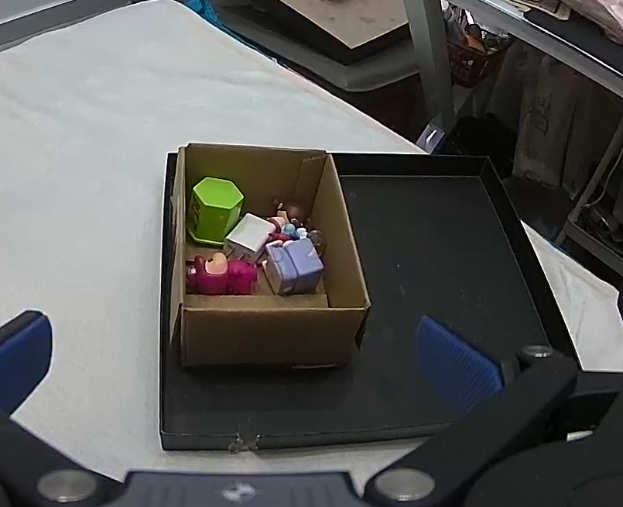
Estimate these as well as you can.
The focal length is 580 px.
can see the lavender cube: yes
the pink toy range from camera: 54.7 centimeters
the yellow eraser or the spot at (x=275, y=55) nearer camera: not found
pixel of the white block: (x=249, y=234)
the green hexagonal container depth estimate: 56.7 centimeters
